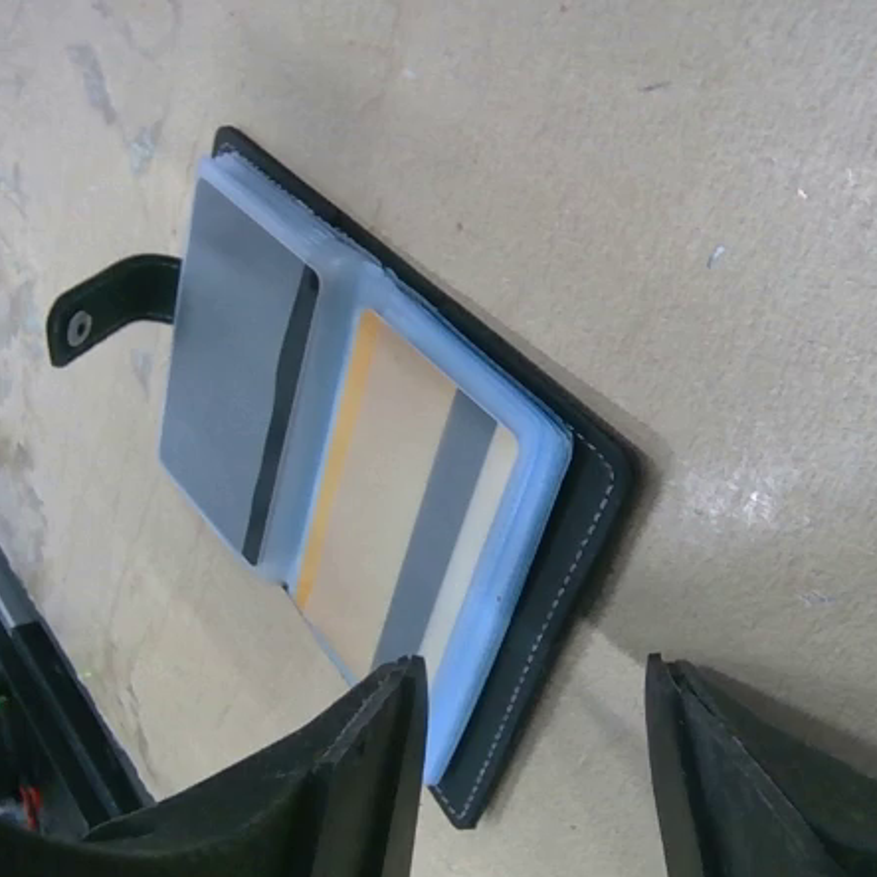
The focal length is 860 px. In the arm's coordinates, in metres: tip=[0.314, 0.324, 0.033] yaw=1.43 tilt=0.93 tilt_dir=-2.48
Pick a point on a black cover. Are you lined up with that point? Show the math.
Black cover: pixel (594, 489)
Where the gripper would land if lowered straight down: (618, 663)
Gap right in the picture ≈ 0.000 m
Gap up in the picture ≈ 0.033 m
Picture right, in the arm's axes = (cos(yaw), sin(yaw)) = (cos(1.43), sin(1.43)) = (0.140, 0.990)
Picture up, in the arm's axes = (-sin(yaw), cos(yaw)) = (-0.990, 0.140)
Move = gap right × picture right + gap up × picture up = 0.000 × (0.140, 0.990) + 0.033 × (-0.990, 0.140) = (-0.033, 0.005) m
Target = tip + move = (0.314, 0.324) + (-0.033, 0.005) = (0.281, 0.329) m
Distance to move = √((-0.033)² + 0.005²) = 0.033 m
Lined up (within 0.02 m)? 0.033 ≥ 0.02, so no
